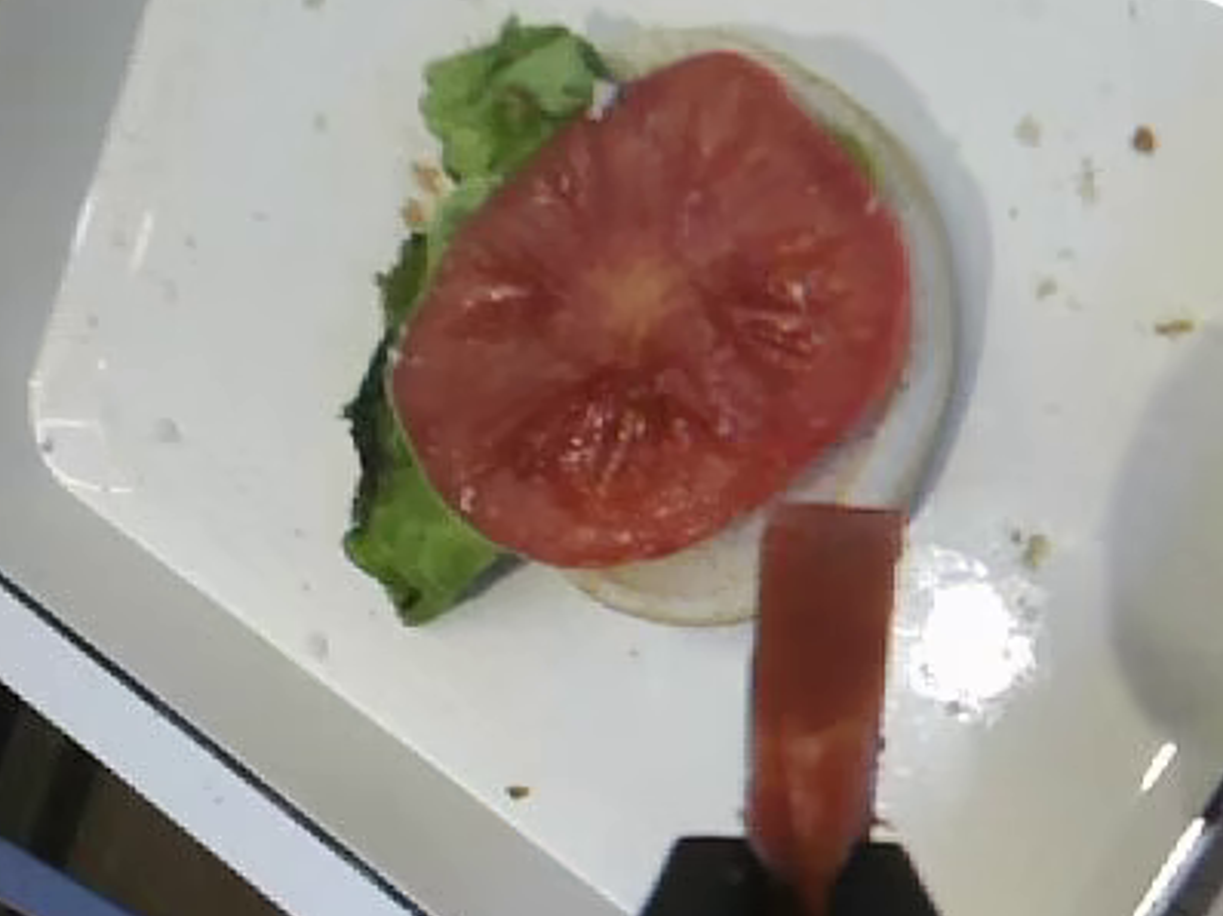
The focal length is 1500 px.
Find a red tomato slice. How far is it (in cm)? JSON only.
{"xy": [668, 315], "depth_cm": 22.1}
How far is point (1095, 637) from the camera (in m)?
0.231
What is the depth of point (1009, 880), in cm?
24.1
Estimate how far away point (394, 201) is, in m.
0.272
